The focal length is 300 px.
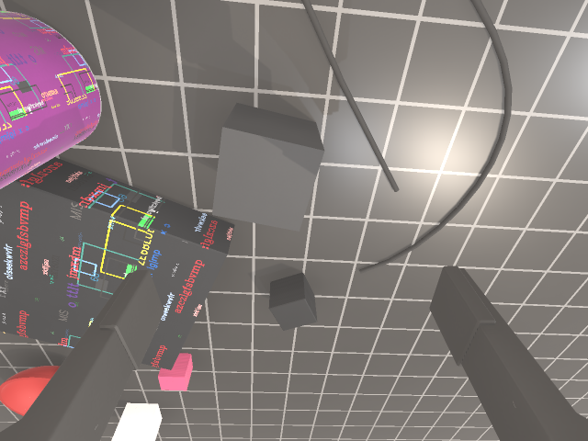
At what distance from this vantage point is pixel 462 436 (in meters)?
0.43

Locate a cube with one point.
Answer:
(292, 301)

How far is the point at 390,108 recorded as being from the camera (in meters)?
0.18

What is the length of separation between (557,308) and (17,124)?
0.41 meters

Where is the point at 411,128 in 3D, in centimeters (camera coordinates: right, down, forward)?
(7.2, -5.6, 18.4)

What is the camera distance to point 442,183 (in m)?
0.21

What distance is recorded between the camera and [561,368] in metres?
0.34

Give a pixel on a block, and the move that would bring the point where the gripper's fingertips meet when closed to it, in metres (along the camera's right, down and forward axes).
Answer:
(266,167), offset (-0.014, -0.050, 0.039)

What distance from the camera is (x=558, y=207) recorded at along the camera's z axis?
0.717ft

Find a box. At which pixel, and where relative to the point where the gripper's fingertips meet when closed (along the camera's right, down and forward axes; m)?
(92,250), offset (-0.125, -0.006, 0.080)

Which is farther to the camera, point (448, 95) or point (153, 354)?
point (153, 354)

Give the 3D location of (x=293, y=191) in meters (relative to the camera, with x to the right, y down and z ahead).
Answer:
(0.000, -0.015, 0.153)

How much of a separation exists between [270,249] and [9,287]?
17.6 cm

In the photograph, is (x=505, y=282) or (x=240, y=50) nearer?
(x=240, y=50)

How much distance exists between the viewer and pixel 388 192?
0.21 m

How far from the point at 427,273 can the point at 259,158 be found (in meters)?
0.18

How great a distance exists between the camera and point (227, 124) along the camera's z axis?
0.14m

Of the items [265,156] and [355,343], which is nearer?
[265,156]

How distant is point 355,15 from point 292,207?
0.334ft

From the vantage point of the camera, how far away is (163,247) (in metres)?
0.19
